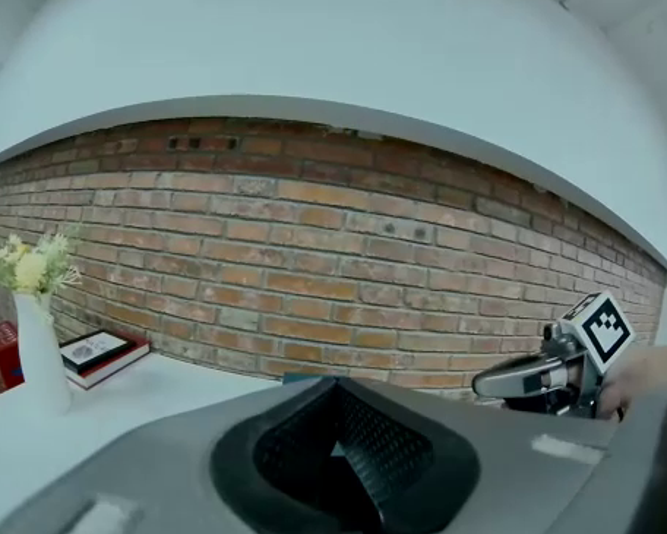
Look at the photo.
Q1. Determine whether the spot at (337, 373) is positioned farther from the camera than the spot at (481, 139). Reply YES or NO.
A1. YES.

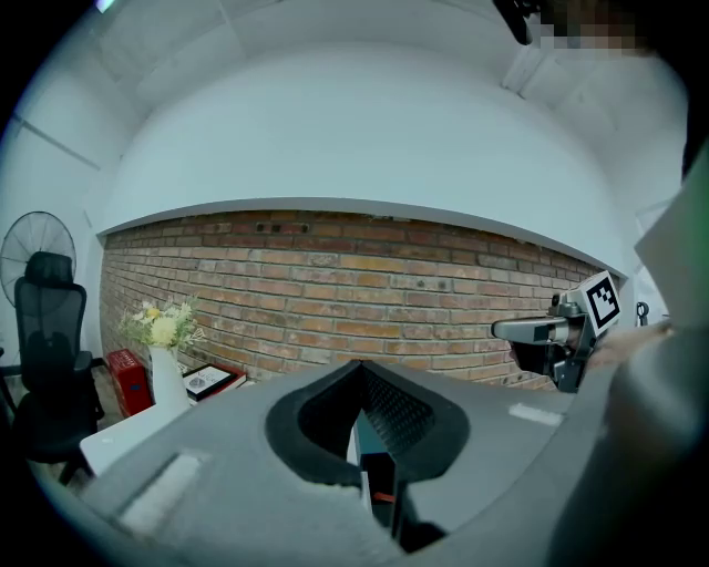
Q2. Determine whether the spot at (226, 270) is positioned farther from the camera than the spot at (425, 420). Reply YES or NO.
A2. YES.

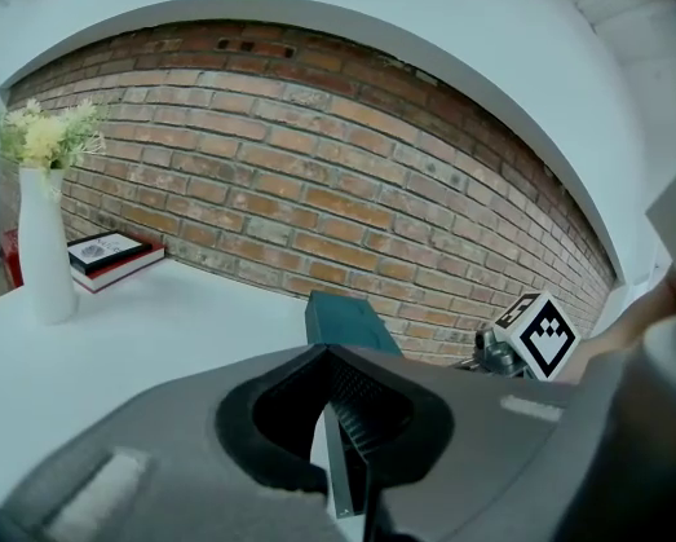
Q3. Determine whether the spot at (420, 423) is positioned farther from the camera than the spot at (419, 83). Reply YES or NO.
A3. NO.

